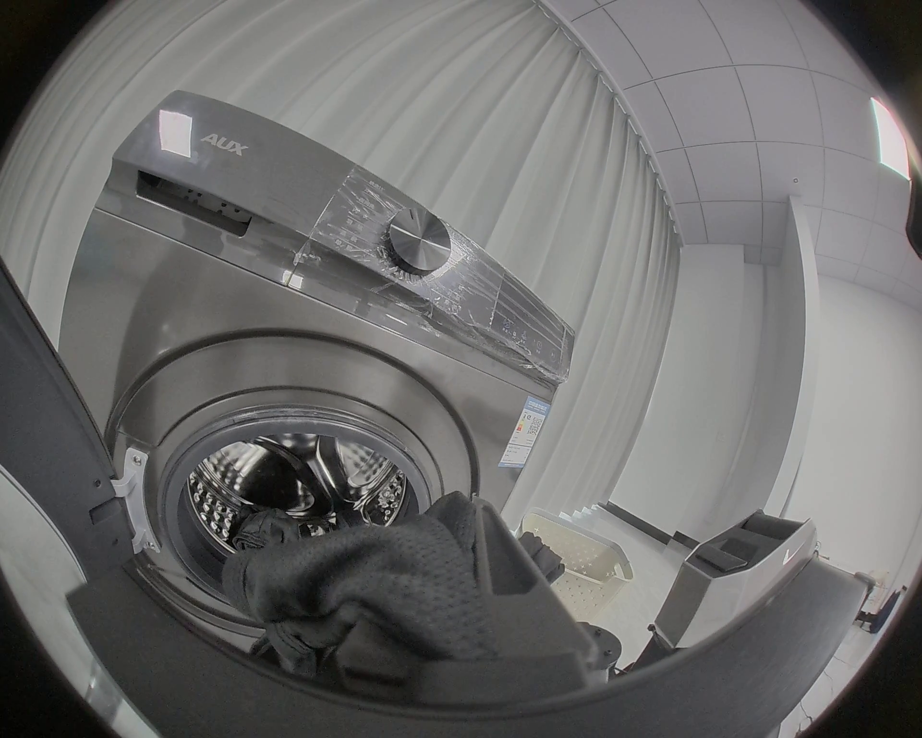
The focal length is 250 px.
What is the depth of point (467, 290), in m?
0.247
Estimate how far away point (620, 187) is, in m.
1.100
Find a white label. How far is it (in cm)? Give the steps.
Pixel: (533, 416)
Edges: (511, 467), (539, 400)
Span in the image = √((539 − 511)² + (467 − 400)²) = 73 px
Real span ≈ 11.1 cm
Distance = focal length × real span / span in the image = 250 × 11.1 / 73 = 38.0 cm
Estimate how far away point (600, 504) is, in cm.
187.7
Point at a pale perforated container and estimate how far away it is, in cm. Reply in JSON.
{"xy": [597, 565], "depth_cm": 68.4}
